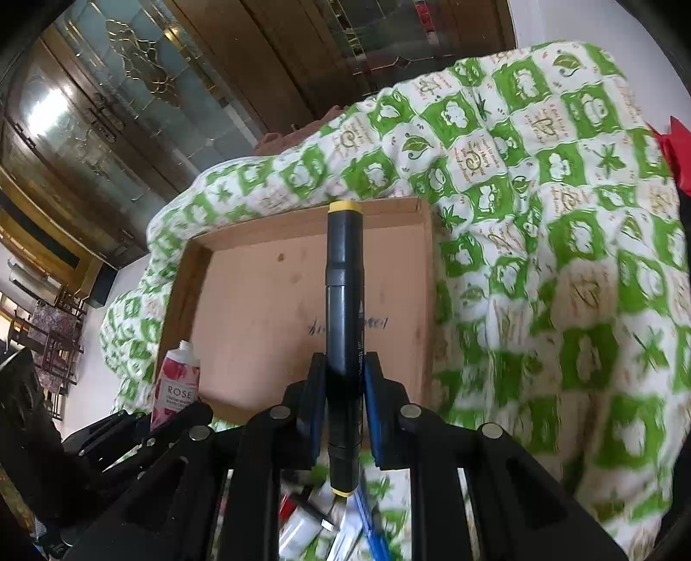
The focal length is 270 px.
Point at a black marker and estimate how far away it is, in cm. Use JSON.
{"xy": [343, 337], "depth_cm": 10.7}
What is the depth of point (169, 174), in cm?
106.8
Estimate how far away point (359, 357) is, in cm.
11.0
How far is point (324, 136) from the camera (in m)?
0.205
